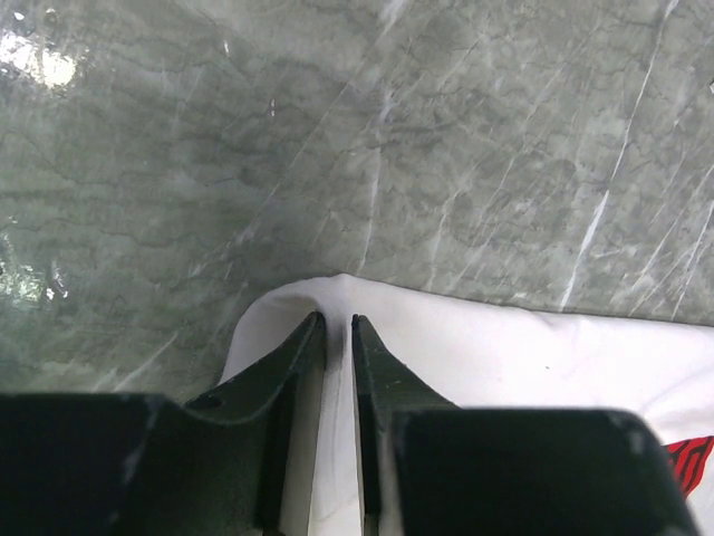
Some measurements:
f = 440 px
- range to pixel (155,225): 0.133 meters
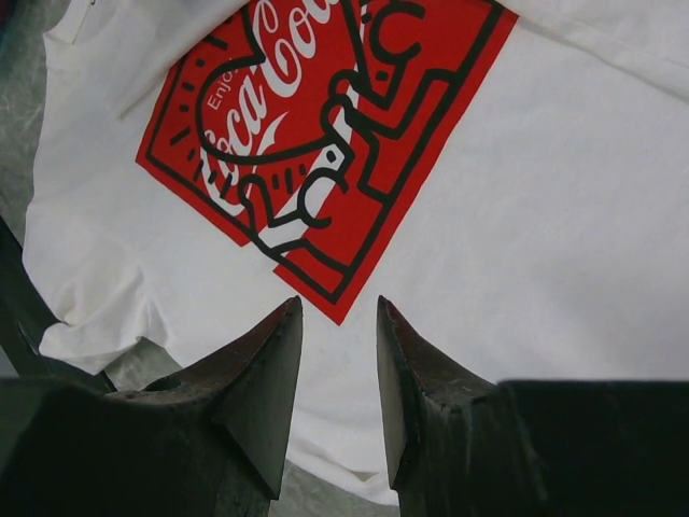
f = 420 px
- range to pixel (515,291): 0.246 meters
